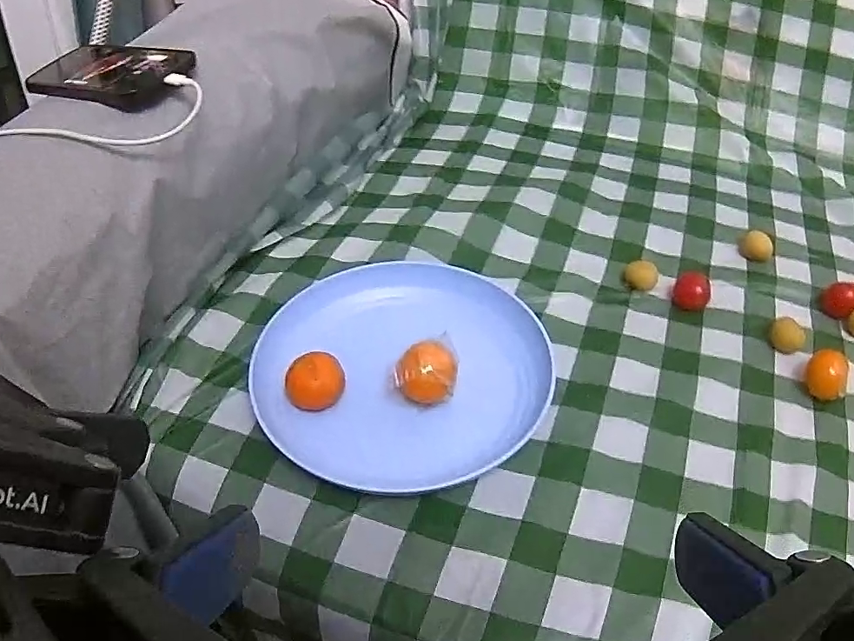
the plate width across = 19.8 centimetres
